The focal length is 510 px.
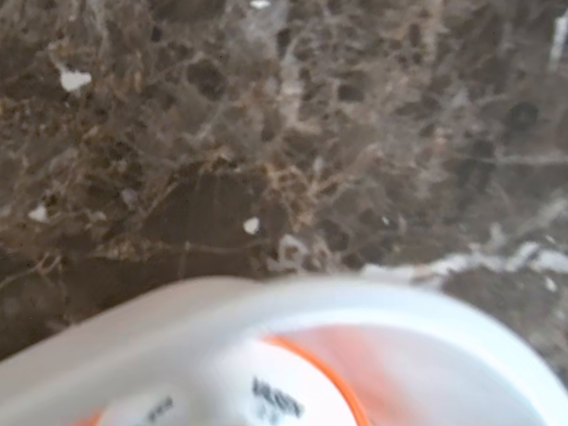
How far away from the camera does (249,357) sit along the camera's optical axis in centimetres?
11.1

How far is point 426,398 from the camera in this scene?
0.377 ft

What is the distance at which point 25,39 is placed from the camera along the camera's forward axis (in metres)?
0.110

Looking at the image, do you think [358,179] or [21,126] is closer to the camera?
[21,126]

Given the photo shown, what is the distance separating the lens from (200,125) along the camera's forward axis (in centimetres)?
13.0

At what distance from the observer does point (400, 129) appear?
6.06 inches

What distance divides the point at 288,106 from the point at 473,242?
0.067m

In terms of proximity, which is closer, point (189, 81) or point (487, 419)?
point (487, 419)

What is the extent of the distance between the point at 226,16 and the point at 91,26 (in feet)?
0.110

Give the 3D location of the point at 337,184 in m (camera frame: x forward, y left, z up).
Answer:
(0.147, -0.012, 0.007)

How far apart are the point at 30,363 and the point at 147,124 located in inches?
2.43

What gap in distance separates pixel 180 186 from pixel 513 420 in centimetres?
8.0

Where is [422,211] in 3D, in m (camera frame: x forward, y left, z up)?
(0.159, -0.035, 0.000)

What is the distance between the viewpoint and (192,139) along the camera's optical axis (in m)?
0.129

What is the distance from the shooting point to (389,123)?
0.500 feet

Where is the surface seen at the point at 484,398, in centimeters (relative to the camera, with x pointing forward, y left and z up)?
(10.1, -3.2, -3.0)

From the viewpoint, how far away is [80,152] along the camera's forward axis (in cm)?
11.7

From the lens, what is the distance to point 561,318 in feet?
0.598

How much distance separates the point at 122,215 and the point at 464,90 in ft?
0.325

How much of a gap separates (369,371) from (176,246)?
0.170 feet

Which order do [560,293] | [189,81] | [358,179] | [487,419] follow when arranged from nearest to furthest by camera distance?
[487,419] < [189,81] < [358,179] < [560,293]

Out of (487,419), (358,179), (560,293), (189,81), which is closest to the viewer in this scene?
(487,419)

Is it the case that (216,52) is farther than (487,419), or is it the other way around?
(216,52)
